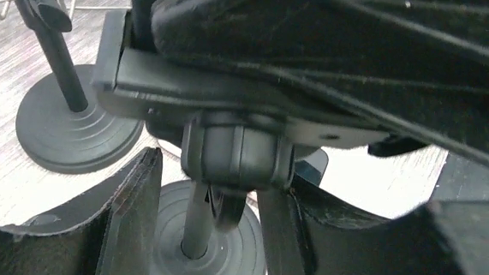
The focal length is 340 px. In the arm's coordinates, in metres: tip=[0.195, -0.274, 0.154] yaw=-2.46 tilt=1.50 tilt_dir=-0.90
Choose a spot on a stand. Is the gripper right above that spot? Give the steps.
Stand: pixel (69, 135)
Going straight down, the gripper lands at: (195, 243)
Offset right in the image ≈ -0.109 m
Offset up in the image ≈ 0.081 m
Image right, in the arm's axes = (cos(yaw), sin(yaw)) = (cos(-2.46), sin(-2.46)) = (-0.777, -0.630)
Image up, in the arm's axes = (-sin(yaw), cos(yaw)) = (0.630, -0.777)
Move = offset right · image right + offset up · image up = -0.109 · (-0.777, -0.630) + 0.081 · (0.630, -0.777) = (0.136, 0.006) m
New position = tip + move = (0.195, -0.274) + (0.136, 0.006) = (0.331, -0.268) m
Length of the move = √(0.136² + 0.006²) = 0.136 m
Lined up (within 0.02 m)? 0.136 ≥ 0.02, so no
